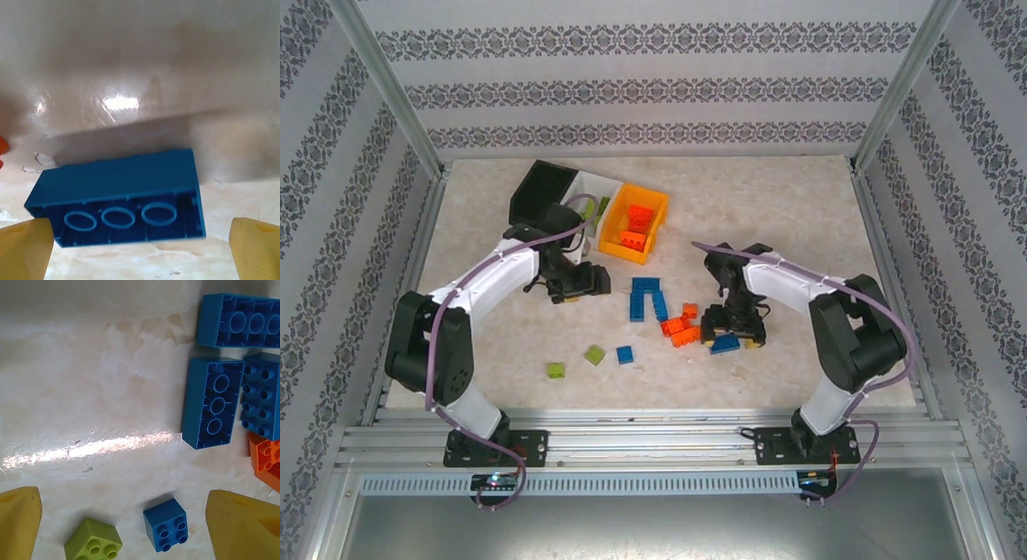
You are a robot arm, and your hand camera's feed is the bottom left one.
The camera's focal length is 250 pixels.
Distance from the fingertips to the lime green brick @ column 93, row 542: 4.4 inches.
Laterally, the small blue brick @ column 166, row 524 lies away from the gripper tips by 1.4 inches to the right.
In the camera picture, the vertical way to aim at the small blue brick @ column 166, row 524 is down.
The remaining forward travel before the fingers are even with the small blue brick @ column 166, row 524 is 2.9 inches.
